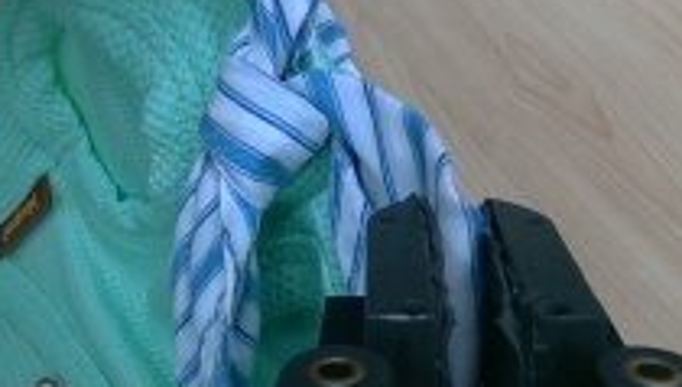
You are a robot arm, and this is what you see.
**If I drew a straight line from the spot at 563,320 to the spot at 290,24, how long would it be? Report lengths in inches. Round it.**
Close to 2 in.

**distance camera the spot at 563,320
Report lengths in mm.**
That's 71 mm.

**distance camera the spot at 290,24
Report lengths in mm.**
Its depth is about 102 mm.

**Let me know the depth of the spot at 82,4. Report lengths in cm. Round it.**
13 cm.

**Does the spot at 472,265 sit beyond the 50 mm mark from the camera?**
yes

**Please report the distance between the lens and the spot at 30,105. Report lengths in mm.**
162 mm or so.

